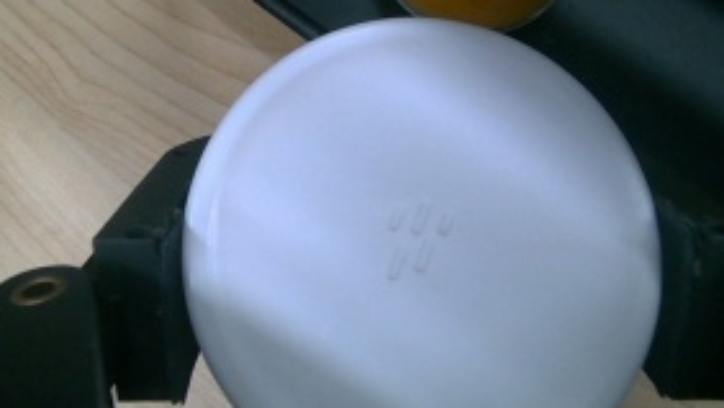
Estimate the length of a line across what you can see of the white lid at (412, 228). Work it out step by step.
Real span ≈ 4.9 cm
Edges: (186, 228), (653, 228)
Apparent span = 653 - 186 = 467 px
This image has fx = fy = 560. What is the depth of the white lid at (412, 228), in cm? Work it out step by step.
Depth = focal length × real span / apparent span = 560 × 4.9 / 467 = 5.9 cm
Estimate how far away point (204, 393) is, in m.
0.184
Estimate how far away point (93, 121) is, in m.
0.207
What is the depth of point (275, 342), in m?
0.056
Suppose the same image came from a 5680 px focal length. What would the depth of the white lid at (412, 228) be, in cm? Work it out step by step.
Depth = focal length × real span / apparent span = 5680 × 4.9 / 467 = 59.6 cm
